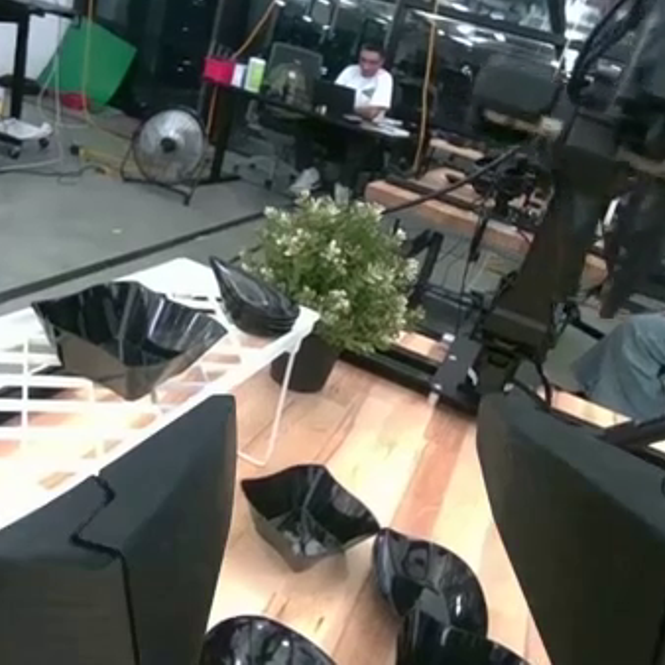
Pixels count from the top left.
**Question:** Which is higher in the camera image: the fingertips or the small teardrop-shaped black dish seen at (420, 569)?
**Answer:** the fingertips

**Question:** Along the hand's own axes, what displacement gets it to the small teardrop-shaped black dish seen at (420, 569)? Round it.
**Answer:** right by 7 centimeters, down by 28 centimeters, forward by 28 centimeters

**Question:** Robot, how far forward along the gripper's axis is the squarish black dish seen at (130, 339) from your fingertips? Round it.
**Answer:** 27 centimeters

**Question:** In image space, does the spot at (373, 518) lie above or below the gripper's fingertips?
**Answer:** below

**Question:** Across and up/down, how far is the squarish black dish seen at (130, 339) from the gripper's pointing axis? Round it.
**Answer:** left by 12 centimeters, down by 9 centimeters

